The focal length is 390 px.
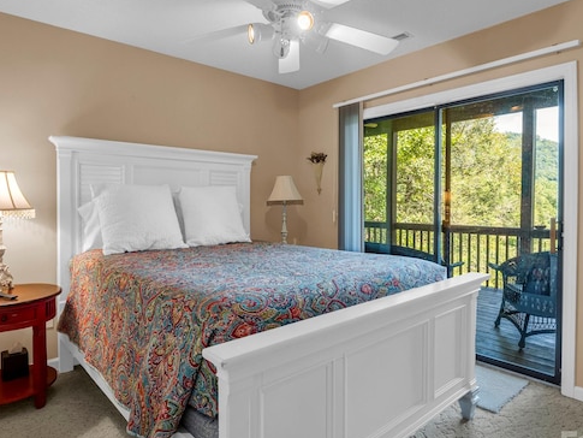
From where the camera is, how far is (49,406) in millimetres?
2373

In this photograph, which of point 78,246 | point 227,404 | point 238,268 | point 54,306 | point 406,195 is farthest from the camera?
point 406,195

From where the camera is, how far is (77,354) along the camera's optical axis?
2.50 m

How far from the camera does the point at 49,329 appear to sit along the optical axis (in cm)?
289

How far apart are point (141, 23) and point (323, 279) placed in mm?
2343

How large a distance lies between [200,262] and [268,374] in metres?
1.11

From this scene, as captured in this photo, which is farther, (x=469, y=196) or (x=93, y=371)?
(x=469, y=196)

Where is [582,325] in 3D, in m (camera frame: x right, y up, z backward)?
(1.83, -0.67, -2.43)

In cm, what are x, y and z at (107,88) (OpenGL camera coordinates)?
(-145, 103, -312)

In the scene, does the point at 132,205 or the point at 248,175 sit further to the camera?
the point at 248,175

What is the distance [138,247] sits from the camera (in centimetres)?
265

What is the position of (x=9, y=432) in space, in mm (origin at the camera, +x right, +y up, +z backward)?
(-1480, -1118, -2112)

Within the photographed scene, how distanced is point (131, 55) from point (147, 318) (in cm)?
246

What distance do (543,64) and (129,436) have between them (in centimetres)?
333

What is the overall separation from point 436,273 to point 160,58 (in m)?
2.84

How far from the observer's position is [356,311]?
4.98 ft

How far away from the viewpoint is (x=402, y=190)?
3.57 meters

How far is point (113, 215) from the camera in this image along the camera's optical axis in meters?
2.69

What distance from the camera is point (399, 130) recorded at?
356 centimetres

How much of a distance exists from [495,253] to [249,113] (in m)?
2.62

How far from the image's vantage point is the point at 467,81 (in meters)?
2.96

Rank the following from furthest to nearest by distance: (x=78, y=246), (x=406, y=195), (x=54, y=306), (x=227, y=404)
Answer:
1. (x=406, y=195)
2. (x=78, y=246)
3. (x=54, y=306)
4. (x=227, y=404)
